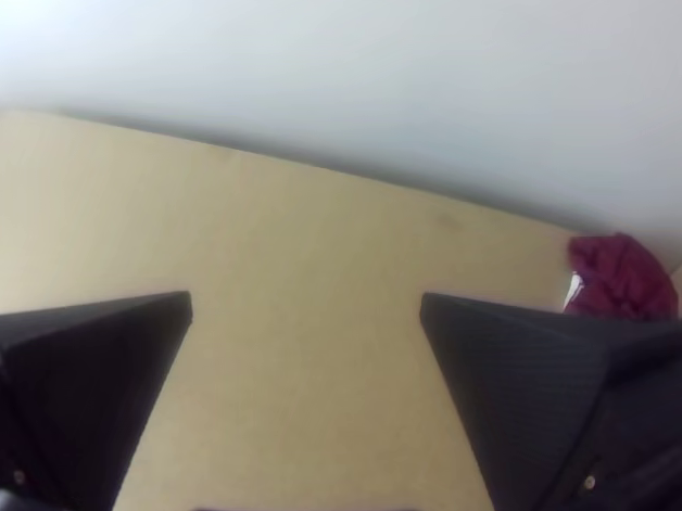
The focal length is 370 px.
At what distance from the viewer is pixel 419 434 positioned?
11.50 inches

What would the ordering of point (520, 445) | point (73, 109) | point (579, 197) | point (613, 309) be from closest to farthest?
point (520, 445), point (613, 309), point (579, 197), point (73, 109)

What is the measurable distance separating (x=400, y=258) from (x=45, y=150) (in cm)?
57.9

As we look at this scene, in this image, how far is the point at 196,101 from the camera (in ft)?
1.837

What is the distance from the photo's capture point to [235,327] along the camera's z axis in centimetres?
33.6

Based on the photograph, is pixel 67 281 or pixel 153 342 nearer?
pixel 153 342

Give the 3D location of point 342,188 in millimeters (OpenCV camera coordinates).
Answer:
(2, -82, 449)

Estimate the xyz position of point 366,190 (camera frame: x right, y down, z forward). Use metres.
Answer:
(0.031, -0.079, 0.449)

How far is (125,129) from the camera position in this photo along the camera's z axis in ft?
1.619

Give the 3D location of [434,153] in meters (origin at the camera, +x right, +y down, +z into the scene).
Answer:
(0.143, -0.150, 0.534)

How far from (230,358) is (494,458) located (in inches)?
11.14

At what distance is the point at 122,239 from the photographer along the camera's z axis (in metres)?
0.379

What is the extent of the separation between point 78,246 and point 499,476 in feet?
1.503

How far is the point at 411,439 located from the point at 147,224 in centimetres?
36.1

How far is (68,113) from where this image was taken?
662 millimetres

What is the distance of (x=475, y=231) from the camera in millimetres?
424

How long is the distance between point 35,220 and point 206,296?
0.288 metres

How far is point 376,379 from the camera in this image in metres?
0.320

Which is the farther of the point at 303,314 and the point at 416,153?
the point at 416,153

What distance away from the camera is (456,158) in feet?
1.741

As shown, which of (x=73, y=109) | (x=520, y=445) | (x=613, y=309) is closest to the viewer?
(x=520, y=445)

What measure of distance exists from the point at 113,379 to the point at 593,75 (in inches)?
21.30
